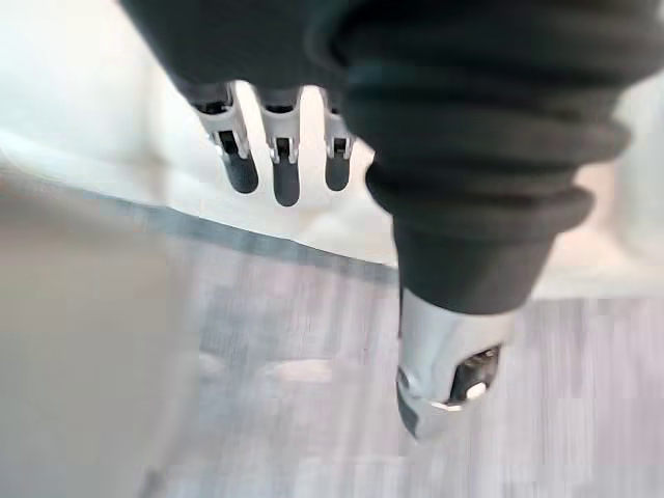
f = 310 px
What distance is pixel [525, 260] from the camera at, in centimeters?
~6.4 cm

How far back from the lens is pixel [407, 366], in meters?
~0.087 m

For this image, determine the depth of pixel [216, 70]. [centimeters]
~7.1 cm

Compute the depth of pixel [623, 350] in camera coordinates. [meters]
~0.980 m

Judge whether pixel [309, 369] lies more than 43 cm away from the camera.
yes

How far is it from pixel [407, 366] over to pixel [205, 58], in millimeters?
~89 mm

